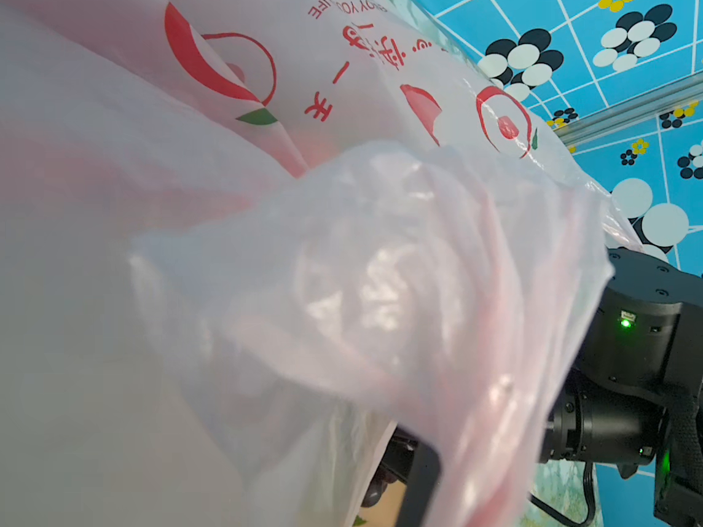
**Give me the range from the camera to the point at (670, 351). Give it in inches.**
Roughly 8 inches.

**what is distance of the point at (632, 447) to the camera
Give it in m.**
Roughly 0.23 metres.

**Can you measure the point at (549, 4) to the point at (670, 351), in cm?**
Roughly 54 centimetres.

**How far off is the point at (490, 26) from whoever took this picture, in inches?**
Roughly 23 inches.

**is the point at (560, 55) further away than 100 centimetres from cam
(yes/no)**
No.

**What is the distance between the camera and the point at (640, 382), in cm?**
Roughly 22 centimetres.

